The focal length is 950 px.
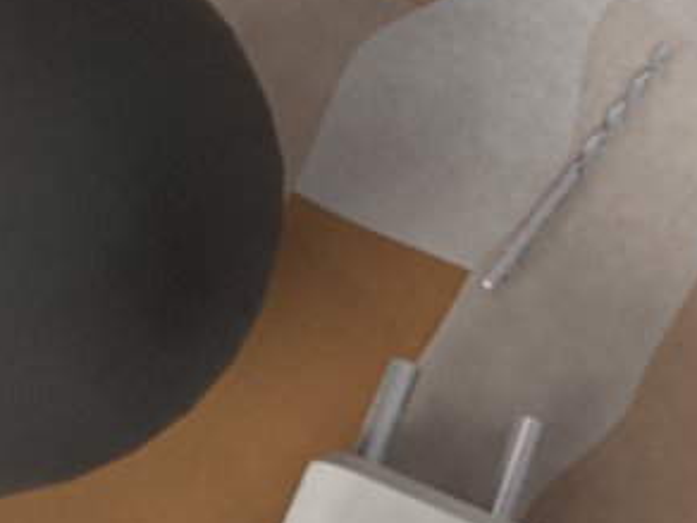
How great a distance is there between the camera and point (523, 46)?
16.0 centimetres

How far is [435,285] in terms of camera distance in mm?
144

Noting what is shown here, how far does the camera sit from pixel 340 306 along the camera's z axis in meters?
0.14

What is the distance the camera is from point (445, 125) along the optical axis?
0.15m

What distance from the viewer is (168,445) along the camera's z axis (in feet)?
0.43
